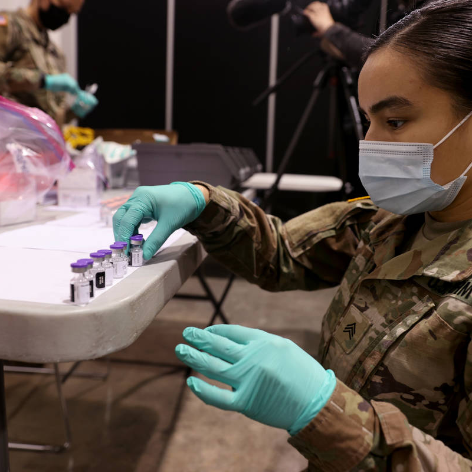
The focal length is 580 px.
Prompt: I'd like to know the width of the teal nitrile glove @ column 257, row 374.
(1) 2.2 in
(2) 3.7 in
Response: 2

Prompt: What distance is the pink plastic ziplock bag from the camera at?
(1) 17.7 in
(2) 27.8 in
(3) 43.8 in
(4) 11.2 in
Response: 3

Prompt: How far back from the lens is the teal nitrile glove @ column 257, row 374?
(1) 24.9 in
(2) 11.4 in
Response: 1

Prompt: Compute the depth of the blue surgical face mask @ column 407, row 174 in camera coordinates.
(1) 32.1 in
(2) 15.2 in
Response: 1

